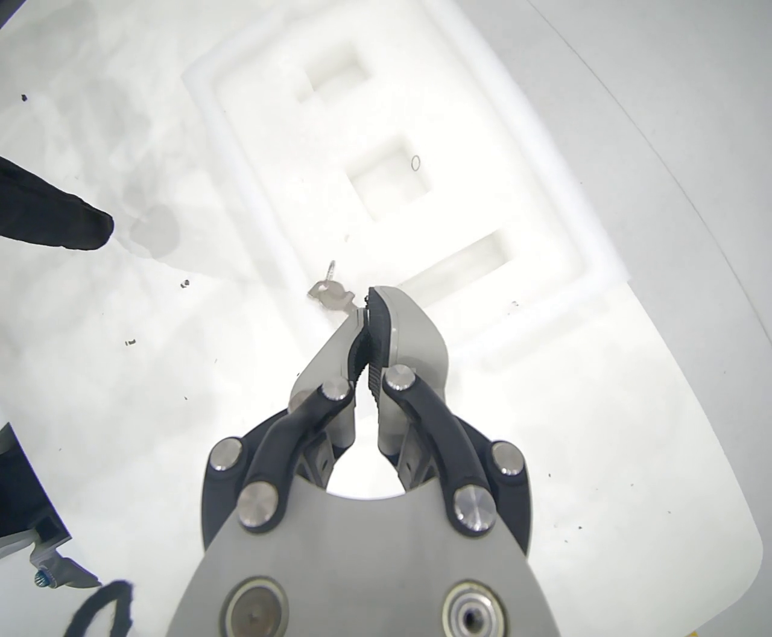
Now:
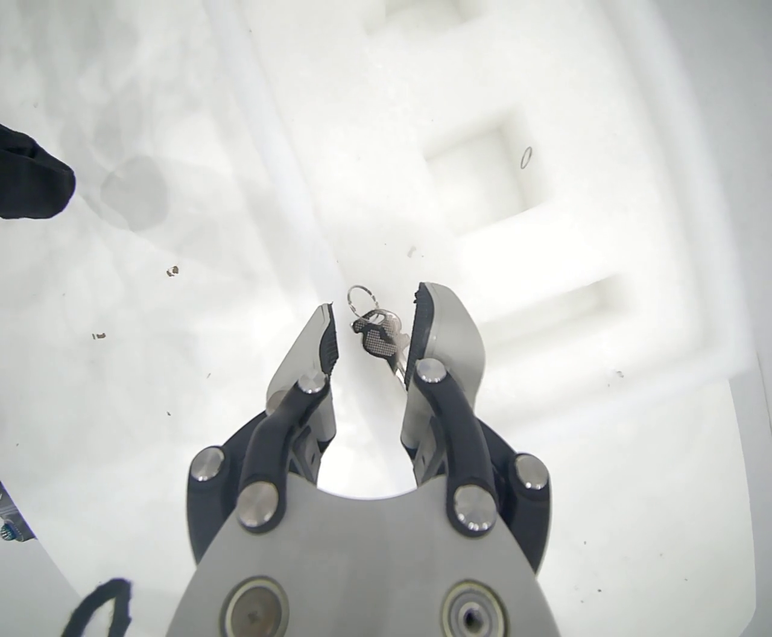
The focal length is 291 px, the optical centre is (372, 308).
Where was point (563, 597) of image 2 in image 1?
[544, 538]
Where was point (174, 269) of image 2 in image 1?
[185, 282]
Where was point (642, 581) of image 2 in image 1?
[620, 515]
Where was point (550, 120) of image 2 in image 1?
[429, 134]
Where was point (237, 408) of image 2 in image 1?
[238, 386]
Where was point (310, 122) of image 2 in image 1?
[268, 163]
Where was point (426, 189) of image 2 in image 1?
[351, 194]
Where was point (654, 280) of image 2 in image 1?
[529, 230]
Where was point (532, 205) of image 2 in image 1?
[427, 193]
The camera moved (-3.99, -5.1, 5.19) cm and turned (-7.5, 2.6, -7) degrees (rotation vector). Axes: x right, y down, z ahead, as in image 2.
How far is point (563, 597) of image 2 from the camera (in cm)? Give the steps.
Same point in image 1: (544, 538)
Lens distortion: too large to triangulate
Depth ≈ 20.0 cm
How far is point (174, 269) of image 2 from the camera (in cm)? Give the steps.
Same point in image 1: (185, 282)
Lens distortion: small
With the camera's turn undone = (185, 282) rotated by (7.5, -2.6, 7) degrees = (168, 217)
Parallax in y = 217 − 269 = -52 px
Pixels from centre = 217 − 308 = -91 px
Depth = (focal length × move down − pixels from centre × move ahead) / parallax = (291 × (-5.1) − (-91) × 5.19) / (-52) = (-1484.1 − (-472.29)) / (-52) = -1011.81 / (-52) = 19.5 cm
